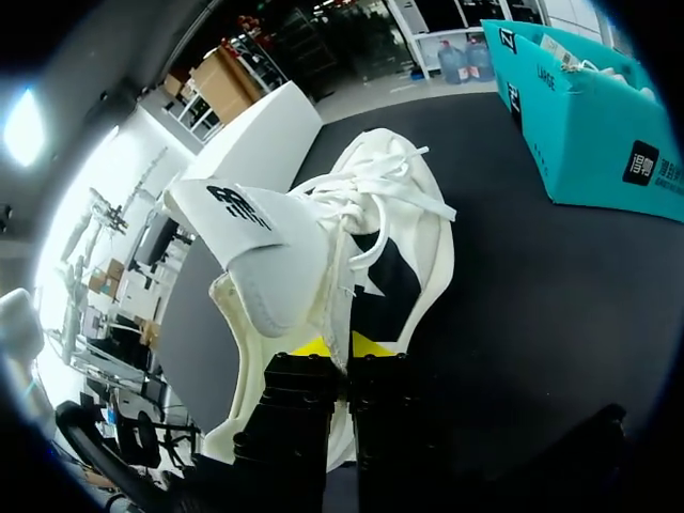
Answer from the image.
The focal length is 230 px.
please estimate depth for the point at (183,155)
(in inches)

About 125.6 inches.

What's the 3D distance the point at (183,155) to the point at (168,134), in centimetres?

About 57.1 centimetres.

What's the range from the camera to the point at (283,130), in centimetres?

About 38.0 centimetres.

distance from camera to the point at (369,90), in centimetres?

About 239.5 centimetres.

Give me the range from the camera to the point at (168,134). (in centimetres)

About 280.1 centimetres.

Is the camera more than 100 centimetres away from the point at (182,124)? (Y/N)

Y.

